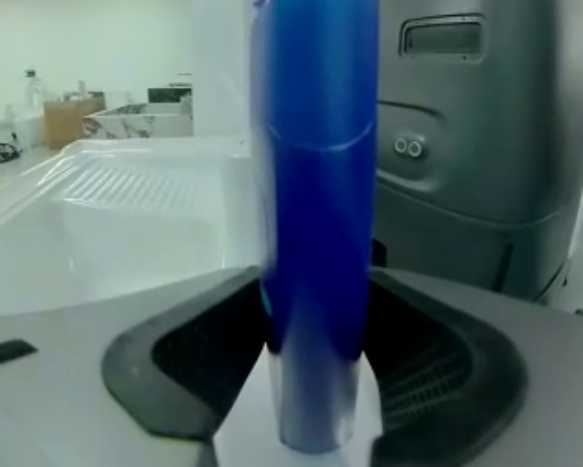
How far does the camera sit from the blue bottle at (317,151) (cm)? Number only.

5.5

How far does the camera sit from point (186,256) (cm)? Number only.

44.8

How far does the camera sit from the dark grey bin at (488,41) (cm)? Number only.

22.7

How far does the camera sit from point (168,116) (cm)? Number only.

86.4

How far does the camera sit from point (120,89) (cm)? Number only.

342.1

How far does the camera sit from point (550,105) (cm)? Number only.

23.6

